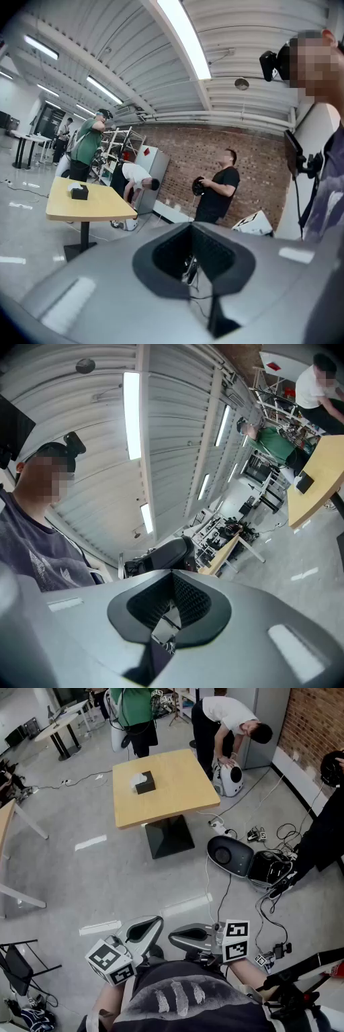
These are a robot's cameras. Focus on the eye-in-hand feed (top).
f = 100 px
Operator: How big is the depth gap between the spot at (214, 158) and the table at (97, 207)? In feet, please.
Robot: Approx. 4.4 ft.
Operator: How much further away from here is the spot at (117, 114) than the spot at (166, 150)? In feet, please.
Robot: Approx. 2.8 ft.
Operator: what is distance of the spot at (166, 194) to the camera
In feet, please.
Robot: Approx. 7.9 ft.
Operator: Where along the depth axis is the spot at (111, 192), counting from the camera? In feet, please.
Robot: Approx. 3.3 ft.
